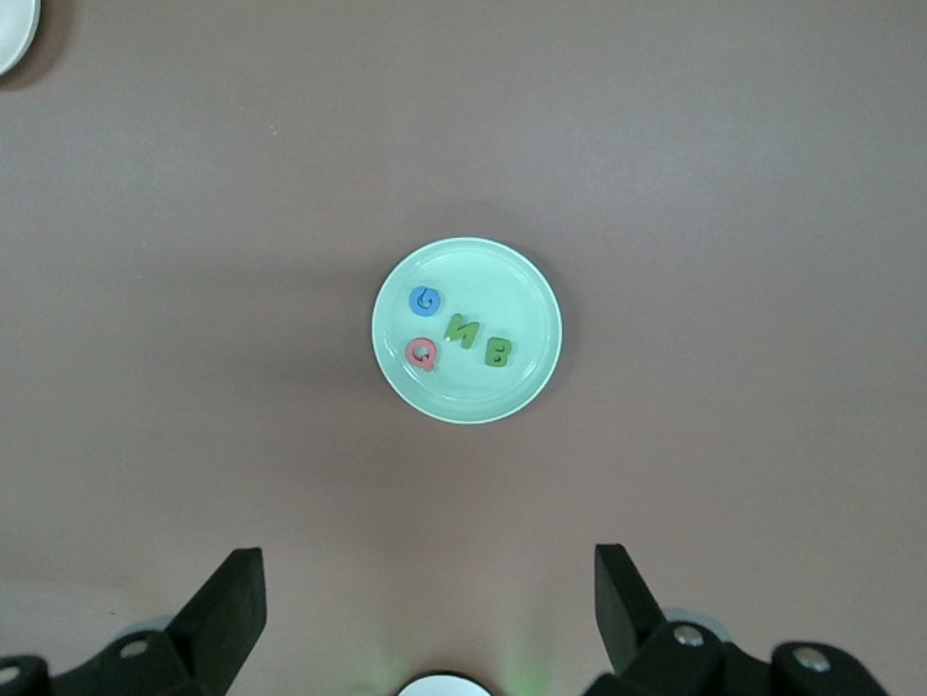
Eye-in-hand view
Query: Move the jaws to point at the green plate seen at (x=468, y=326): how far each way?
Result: Right: 1.7 cm and up: 3.3 cm.
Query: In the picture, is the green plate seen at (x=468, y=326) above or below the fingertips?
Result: Above.
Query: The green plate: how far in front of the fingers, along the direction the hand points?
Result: 44.8 cm.
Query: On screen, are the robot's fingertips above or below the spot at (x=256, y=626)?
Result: Above.
